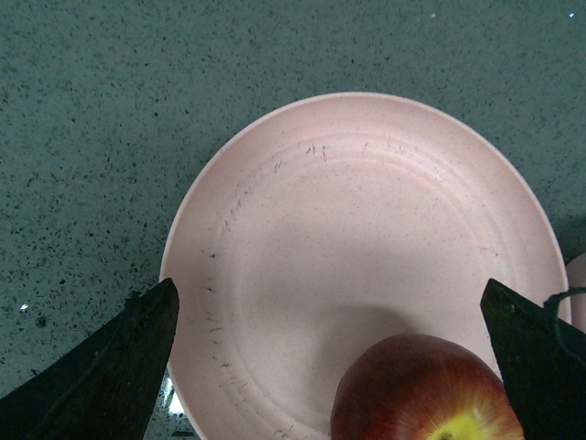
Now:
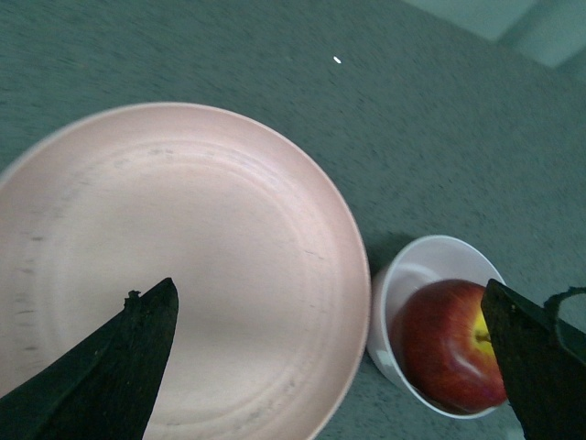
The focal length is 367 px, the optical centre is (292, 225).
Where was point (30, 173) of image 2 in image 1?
[203, 191]
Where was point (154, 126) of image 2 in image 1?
[310, 123]
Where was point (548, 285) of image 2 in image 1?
out of view
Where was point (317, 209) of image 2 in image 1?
[492, 199]
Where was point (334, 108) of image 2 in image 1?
[491, 69]
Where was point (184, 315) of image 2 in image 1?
[359, 326]
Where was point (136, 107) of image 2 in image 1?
[294, 105]
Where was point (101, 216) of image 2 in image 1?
[266, 226]
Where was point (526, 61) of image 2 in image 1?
out of view
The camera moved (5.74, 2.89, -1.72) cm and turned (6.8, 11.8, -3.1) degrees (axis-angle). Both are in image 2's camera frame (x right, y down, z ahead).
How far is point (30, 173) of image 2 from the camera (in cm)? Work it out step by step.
Same point in image 1: (203, 191)
Lens distortion: small
With the camera's turn undone = (203, 191) rotated by (-6.8, -11.8, 3.1) degrees = (119, 227)
Disparity in x = 119 − 30 = 89 px
Pixels from centre = 119 − 292 = -173 px
Depth = (focal length × move right − pixels from centre × move ahead) / disparity = (367 × 5.74 − (-173) × (-1.72)) / 89 = (2106.58 − 297.56) / 89 = 1809.02 / 89 = 20.3 cm
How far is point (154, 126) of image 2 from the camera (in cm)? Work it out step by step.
Same point in image 1: (310, 123)
Lens distortion: small
With the camera's turn undone = (310, 123) rotated by (-6.8, -11.8, 3.1) degrees = (239, 167)
Disparity in x = 239 − 154 = 85 px
Pixels from centre = 239 − 292 = -53 px
Depth = (focal length × move right − pixels from centre × move ahead) / disparity = (367 × 5.74 − (-53) × (-1.72)) / 85 = (2106.58 − 91.16) / 85 = 2015.42 / 85 = 23.7 cm
